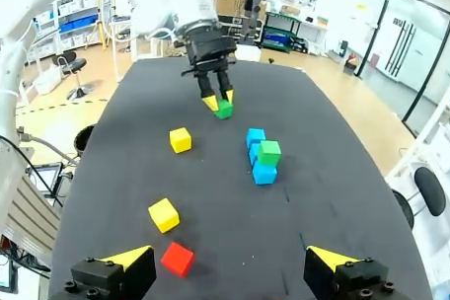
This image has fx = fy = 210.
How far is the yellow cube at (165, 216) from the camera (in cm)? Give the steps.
True size ≈ 3.7 cm
Endpoints: (157, 203), (171, 227)
Size in the image = √((171 - 157)² + (227 - 203)²) = 28 px
Distance from the camera = focal length · true size / size in the image = 210 · 3.7 / 28 = 27.8 cm
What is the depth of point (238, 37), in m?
3.042
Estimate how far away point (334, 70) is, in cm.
344.1
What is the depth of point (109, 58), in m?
2.493
